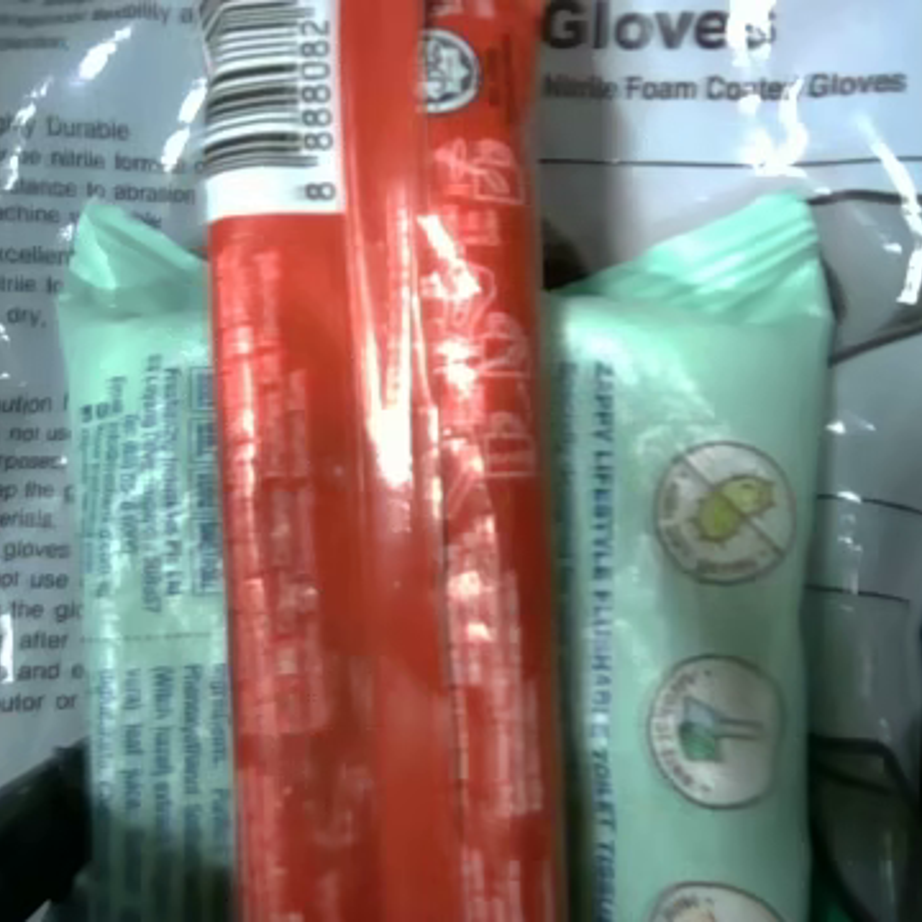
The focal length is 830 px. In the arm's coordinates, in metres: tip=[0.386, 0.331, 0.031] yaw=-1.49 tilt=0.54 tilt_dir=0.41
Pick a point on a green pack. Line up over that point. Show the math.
Green pack: pixel (695, 329)
Where the gripper would land: (544, 756)
Gap right in the image ≈ 0.018 m
Gap up in the image ≈ 0.045 m
Image right, in the arm's axes = (cos(yaw), sin(yaw)) = (cos(-1.49), sin(-1.49)) = (0.081, -0.997)
Image up, in the arm's axes = (-sin(yaw), cos(yaw)) = (0.997, 0.081)
Move = gap right · image right + gap up · image up = 0.018 · (0.081, -0.997) + 0.045 · (0.997, 0.081) = (0.046, -0.014) m
New position = tip + move = (0.386, 0.331) + (0.046, -0.014) = (0.432, 0.317) m
Length of the move = √(0.046² + (-0.014)²) = 0.048 m
Lined up before the move (within 0.02 m)? 0.048 ≥ 0.02, so no
